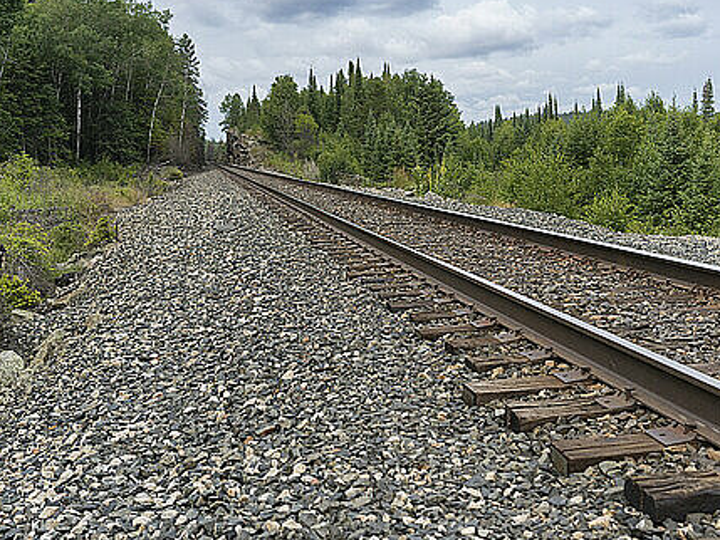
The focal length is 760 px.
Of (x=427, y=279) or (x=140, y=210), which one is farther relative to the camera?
(x=140, y=210)

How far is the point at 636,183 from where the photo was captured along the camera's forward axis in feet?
142

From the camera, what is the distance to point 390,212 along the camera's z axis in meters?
15.4

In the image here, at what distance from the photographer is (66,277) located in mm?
9786

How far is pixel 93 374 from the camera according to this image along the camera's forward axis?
5.31m

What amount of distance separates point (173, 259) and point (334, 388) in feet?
19.6

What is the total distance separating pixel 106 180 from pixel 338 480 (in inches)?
1592

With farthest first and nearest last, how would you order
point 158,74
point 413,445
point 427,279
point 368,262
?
1. point 158,74
2. point 368,262
3. point 427,279
4. point 413,445

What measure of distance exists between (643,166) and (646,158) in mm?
605

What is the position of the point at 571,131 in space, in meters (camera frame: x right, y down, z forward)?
(14.41, -9.44, 50.65)

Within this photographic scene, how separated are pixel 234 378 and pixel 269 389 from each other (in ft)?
1.25

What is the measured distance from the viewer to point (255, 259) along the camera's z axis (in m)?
9.35

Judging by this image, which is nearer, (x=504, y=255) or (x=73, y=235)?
(x=504, y=255)

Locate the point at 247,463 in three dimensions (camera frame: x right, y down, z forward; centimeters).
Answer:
(-51, 89, 354)

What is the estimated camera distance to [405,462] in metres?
3.41

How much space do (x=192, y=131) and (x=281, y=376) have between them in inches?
3078

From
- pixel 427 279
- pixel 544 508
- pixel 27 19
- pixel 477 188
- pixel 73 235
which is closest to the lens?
pixel 544 508

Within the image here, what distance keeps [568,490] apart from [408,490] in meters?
0.65

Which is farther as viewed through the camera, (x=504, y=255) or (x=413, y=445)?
(x=504, y=255)

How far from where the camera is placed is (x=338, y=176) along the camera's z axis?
38.5 metres

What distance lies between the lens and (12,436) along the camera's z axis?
14.9 ft

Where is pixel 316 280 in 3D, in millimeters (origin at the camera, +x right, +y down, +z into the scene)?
(-435, 108, 7718)

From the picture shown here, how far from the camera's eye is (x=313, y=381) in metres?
4.59
